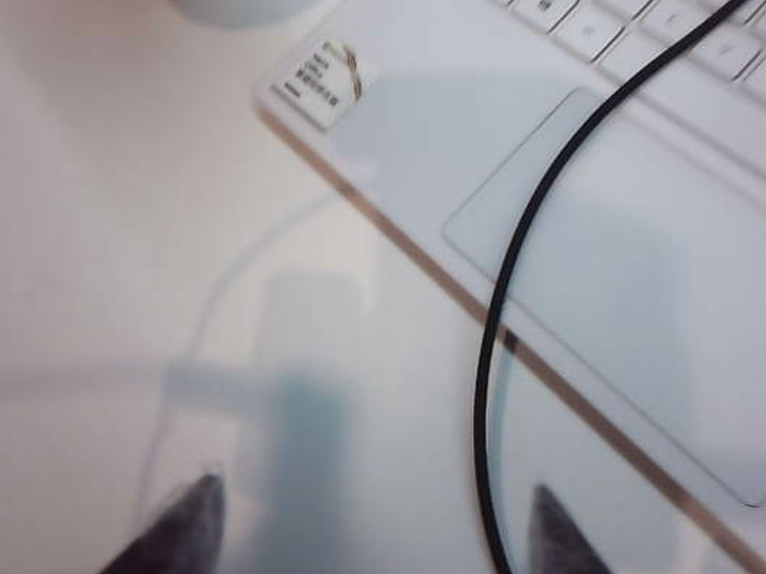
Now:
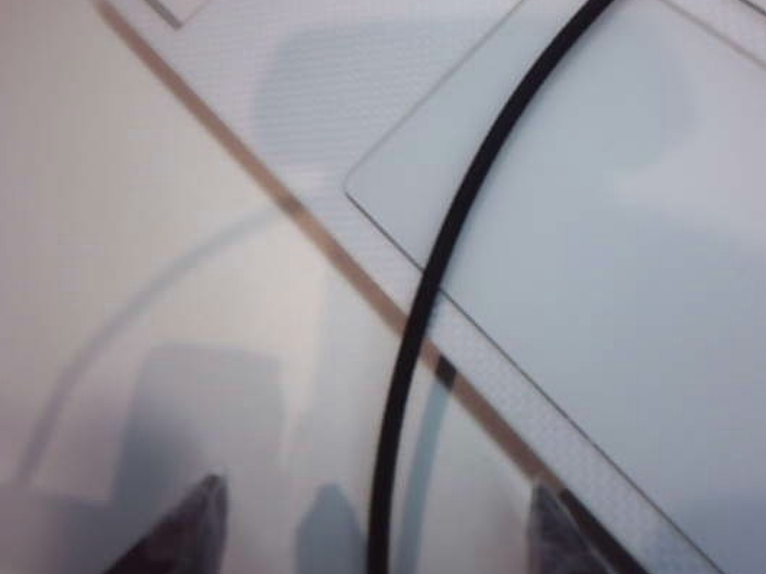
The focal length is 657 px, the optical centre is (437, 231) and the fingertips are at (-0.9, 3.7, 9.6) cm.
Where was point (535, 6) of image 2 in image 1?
[553, 123]
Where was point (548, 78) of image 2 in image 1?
[565, 167]
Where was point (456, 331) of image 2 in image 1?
[518, 317]
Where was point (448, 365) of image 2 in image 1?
[512, 336]
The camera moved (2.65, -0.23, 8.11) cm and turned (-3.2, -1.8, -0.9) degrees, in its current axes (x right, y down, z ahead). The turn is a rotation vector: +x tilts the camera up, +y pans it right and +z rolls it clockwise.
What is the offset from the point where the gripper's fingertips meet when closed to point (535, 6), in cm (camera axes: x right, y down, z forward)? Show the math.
Same point in image 1: (553, 123)
Lens distortion: small
With the camera's turn undone = (553, 123) rotated by (3.2, 1.8, 0.9) degrees = (578, 86)
Shift in y = 86 − 6 = 80 px
Pixels from centre = 86 − 231 = -145 px
Depth = (focal length × move down − pixels from centre × move ahead) / shift = (657 × (-0.23) − (-145) × 8.11) / 80 = (-151.11 − (-1175.95)) / 80 = 1024.84 / 80 = 12.8 cm
Right of the camera = (x − centre x) × depth / focal length = (535 − 437) × 12.8 / 657 = 1.9 cm
Down from the camera = (y − centre y) × depth / focal length = (6 − 231) × 12.8 / 657 = -4.4 cm
Offset = (right, down, depth) − fingertips = (1.9, -4.4, 12.8) − (-0.9, 3.7, 9.6) = (2.8, -8.1, 3.2) cm
Between the fingers? no
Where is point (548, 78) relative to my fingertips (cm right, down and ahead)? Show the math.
Same point in image 1: (565, 167)
Lens distortion: small
With the camera's turn undone = (565, 167) rotated by (3.2, 1.8, 0.9) degrees = (589, 131)
Shift in y = 131 − 78 = 53 px
Pixels from centre = 131 − 231 = -100 px
Depth = (focal length × move down − pixels from centre × move ahead) / shift = (657 × (-0.23) − (-100) × 8.11) / 53 = (-151.11 − (-811)) / 53 = 659.89 / 53 = 12.5 cm
Right of the camera = (x − centre x) × depth / focal length = (548 − 437) × 12.5 / 657 = 2.1 cm
Down from the camera = (y − centre y) × depth / focal length = (78 − 231) × 12.5 / 657 = -2.9 cm
Offset = (right, down, depth) − fingertips = (2.1, -2.9, 12.5) − (-0.9, 3.7, 9.6) = (3.0, -6.6, 2.9) cm
Between the fingers? no
